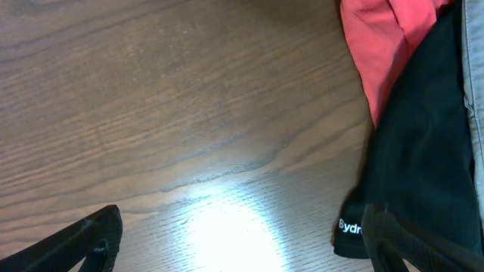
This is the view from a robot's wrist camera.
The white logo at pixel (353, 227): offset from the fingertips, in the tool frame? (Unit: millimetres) 116 mm to the right, then 120 mm down, then 117 mm forward
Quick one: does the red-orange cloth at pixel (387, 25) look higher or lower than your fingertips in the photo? higher
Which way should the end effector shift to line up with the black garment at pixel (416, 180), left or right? right
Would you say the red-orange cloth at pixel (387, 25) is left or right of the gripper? right
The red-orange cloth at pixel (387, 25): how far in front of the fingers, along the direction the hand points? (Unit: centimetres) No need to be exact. 17 cm
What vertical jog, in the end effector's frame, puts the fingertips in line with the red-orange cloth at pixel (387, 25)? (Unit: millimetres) 70 mm up
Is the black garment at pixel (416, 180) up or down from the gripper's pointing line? down
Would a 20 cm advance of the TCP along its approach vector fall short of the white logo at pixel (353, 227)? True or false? false
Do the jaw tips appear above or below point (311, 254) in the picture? above
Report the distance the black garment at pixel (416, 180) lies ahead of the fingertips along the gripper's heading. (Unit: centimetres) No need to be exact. 12 cm
